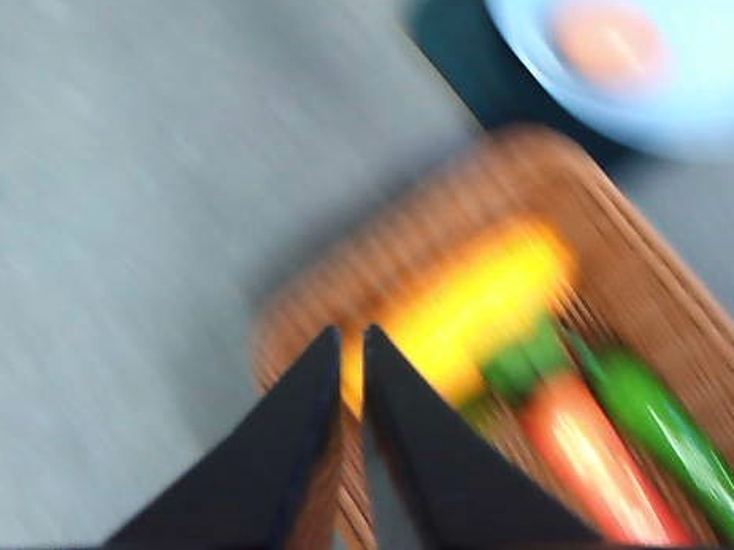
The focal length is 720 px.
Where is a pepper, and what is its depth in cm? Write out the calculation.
Location: (646, 409)
Endpoints: (656, 457), (695, 422)
Size in pixels = sqrt((695 - 656)^2 + (457 - 422)^2) = 52 px
Real size ≈ 2.4 cm
Depth = focal length * real size / size in pixels = 720 * 2.4 / 52 = 33.2 cm
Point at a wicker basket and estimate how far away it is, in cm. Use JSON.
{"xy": [642, 298], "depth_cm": 35.3}
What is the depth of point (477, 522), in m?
0.071
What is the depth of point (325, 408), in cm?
9.6
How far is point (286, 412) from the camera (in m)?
0.094
